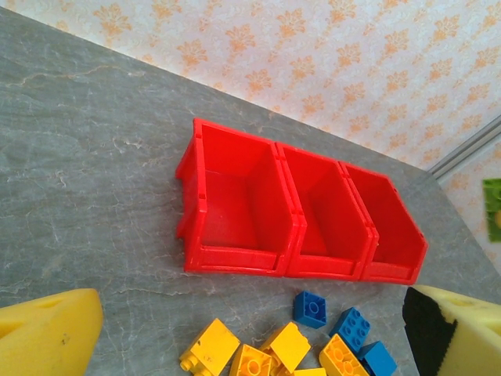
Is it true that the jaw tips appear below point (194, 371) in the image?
No.
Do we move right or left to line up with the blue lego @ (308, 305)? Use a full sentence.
To center on the blue lego @ (308, 305), the arm must translate right.
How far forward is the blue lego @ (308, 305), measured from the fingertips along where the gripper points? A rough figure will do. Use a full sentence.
The approach-axis offset between the TCP and the blue lego @ (308, 305) is 8 in.
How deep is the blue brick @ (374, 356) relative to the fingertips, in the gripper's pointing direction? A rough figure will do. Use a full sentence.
The fingertips would draw even with the blue brick @ (374, 356) after a forward move of 6 in.
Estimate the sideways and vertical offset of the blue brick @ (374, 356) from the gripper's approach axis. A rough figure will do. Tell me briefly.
The gripper should go 6 in right and 10 in down.
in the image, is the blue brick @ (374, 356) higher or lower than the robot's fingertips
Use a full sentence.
In the image, the blue brick @ (374, 356) appears lower than the robot's fingertips.
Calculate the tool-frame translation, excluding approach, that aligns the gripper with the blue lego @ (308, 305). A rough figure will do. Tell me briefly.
Shift 3 in right and 8 in down.
